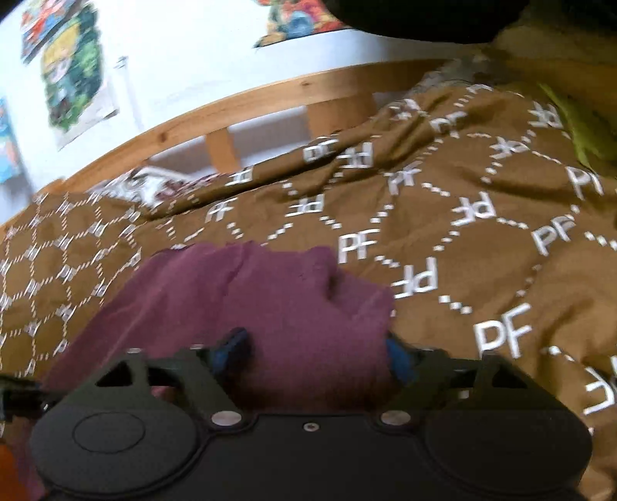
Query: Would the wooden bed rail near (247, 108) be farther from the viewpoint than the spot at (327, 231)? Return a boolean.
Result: True
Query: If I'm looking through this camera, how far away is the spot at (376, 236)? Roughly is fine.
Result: 9 inches
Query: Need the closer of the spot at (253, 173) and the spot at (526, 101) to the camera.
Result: The spot at (526, 101)
